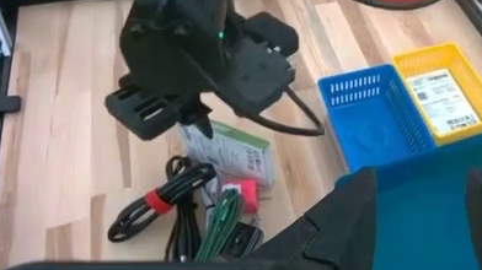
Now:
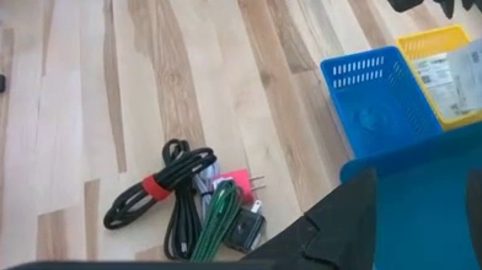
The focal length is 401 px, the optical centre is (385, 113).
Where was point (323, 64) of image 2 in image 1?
[321, 82]
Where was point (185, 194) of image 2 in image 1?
[185, 209]
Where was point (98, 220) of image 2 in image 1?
[103, 233]
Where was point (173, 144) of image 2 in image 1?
[176, 160]
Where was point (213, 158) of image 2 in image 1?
[213, 173]
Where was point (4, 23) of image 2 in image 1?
[21, 47]
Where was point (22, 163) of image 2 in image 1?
[34, 179]
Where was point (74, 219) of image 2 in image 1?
[80, 232]
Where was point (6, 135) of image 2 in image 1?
[20, 152]
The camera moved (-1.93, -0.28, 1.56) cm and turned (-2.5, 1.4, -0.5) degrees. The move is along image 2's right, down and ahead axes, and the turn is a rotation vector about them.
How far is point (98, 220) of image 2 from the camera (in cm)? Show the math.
Same point in image 1: (103, 233)
Lens distortion: small
Corrected for the turn = (103, 233) rotated by (2.5, -1.4, 0.5) degrees = (91, 214)
Parallax in x = 91 - 98 = -7 px, too small to triangulate
Depth ≈ 43.2 cm
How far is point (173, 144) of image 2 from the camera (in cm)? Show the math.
Same point in image 1: (176, 160)
Lens distortion: small
Corrected for the turn = (176, 160) rotated by (2.5, -1.4, 0.5) degrees = (164, 141)
Parallax in x = 164 - 173 = -9 px, too small to triangulate
Depth ≈ 47.5 cm
